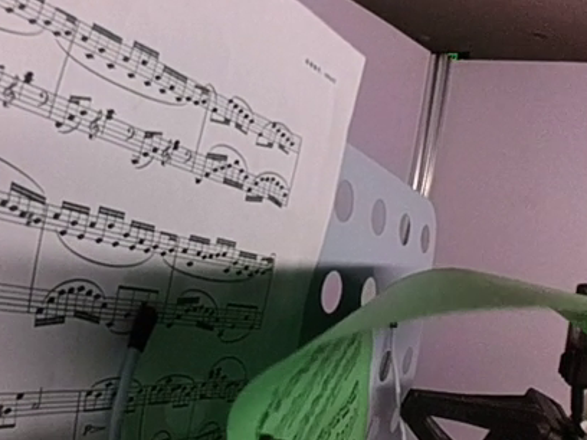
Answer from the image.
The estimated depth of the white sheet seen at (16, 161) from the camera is 0.097 meters.
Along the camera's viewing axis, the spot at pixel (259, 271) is 0.173 meters out.
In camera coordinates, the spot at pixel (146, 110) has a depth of 0.127 meters.
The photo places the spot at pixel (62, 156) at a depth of 0.107 meters.
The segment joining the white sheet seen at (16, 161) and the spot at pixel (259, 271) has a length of 0.096 meters.
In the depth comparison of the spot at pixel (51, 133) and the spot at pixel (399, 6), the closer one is the spot at pixel (51, 133).
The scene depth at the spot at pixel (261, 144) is 0.167 meters.
